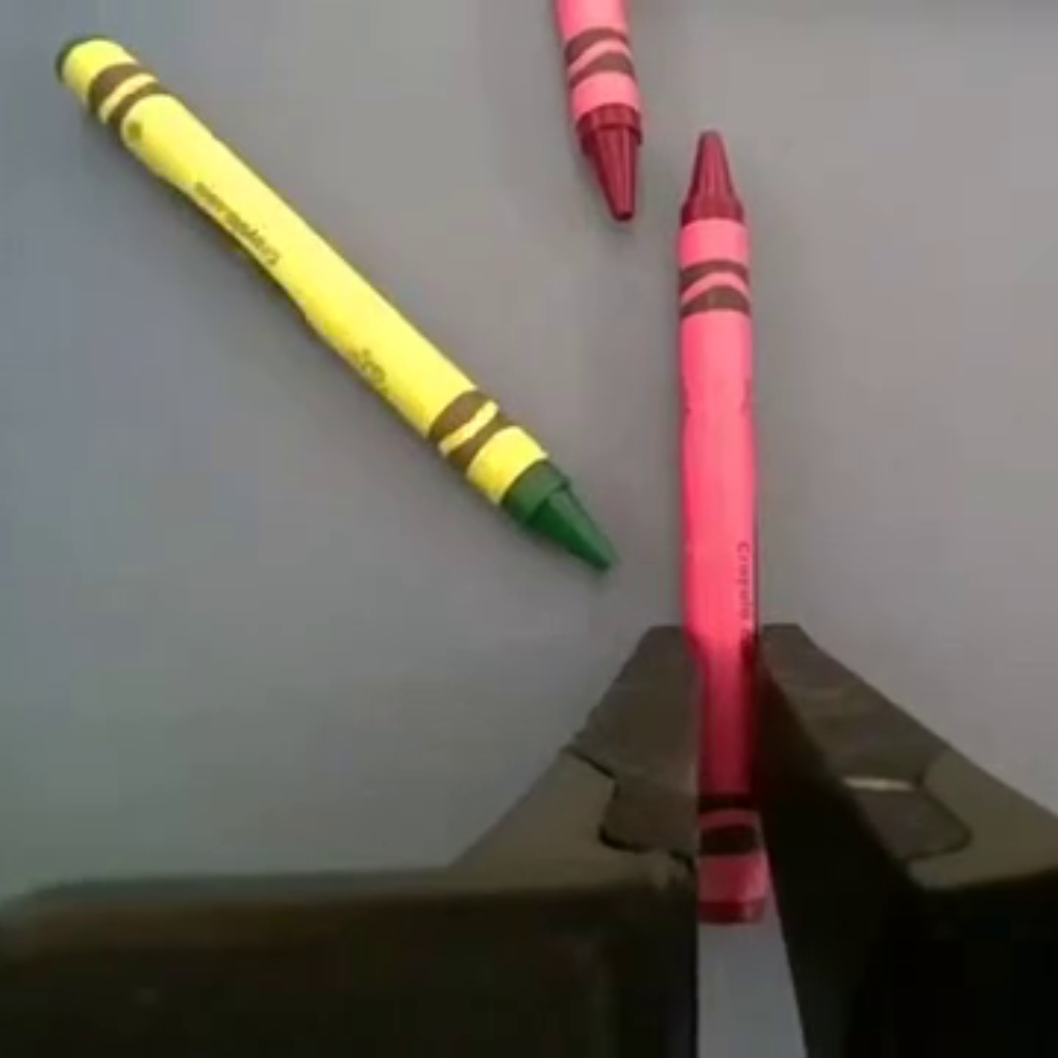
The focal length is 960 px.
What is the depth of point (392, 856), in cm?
10.5
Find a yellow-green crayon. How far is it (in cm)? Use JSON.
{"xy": [421, 383], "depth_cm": 10.7}
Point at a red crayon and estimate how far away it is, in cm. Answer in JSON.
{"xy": [612, 148], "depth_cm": 11.4}
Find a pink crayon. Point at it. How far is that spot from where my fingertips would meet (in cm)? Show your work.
Where the fingertips would meet: at (724, 690), depth ≈ 10.9 cm
Pink crayon: at (715, 274), depth ≈ 11.1 cm
Forward = object depth − fingertip depth = 11.1 − 10.9 = 0.2 cm
Right of the fingertips ≈ -0.1 cm
Down from the fingertips ≈ -4.8 cm
Total distance = √(forward² + right² + down²) = √(0.2² + (-0.1)² + (-4.8)²) = 4.8 cm
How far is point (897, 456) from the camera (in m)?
0.114
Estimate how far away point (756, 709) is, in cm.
9.6
